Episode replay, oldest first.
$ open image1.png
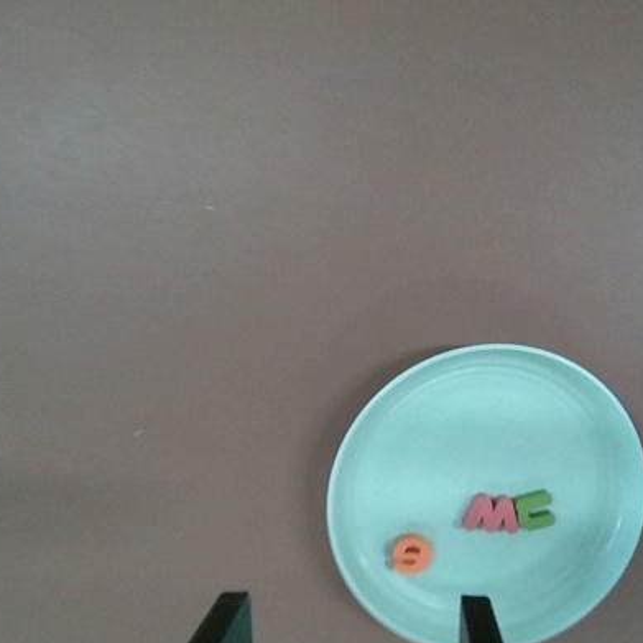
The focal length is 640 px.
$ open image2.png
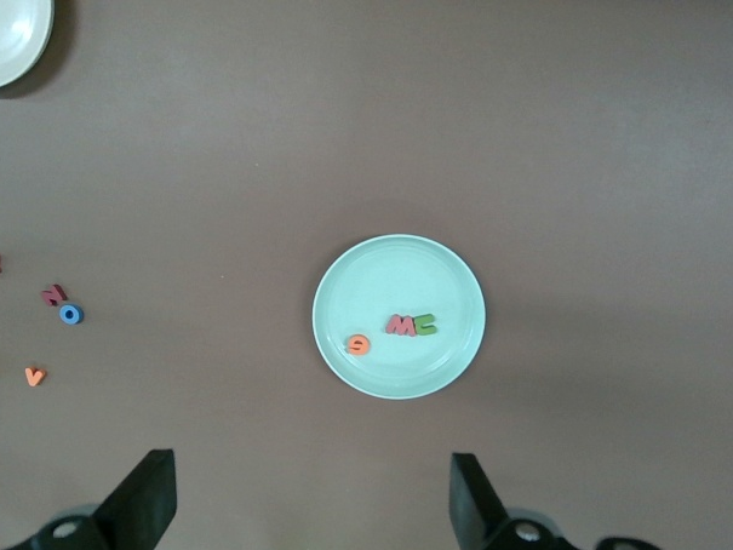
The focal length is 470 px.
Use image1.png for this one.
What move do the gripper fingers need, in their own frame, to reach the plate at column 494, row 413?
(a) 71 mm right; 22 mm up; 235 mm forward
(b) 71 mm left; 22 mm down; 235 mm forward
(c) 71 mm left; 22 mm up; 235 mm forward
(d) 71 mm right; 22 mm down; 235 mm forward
a
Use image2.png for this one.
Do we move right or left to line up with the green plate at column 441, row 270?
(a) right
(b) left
a
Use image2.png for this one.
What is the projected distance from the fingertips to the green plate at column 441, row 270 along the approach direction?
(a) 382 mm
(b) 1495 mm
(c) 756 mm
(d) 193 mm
a
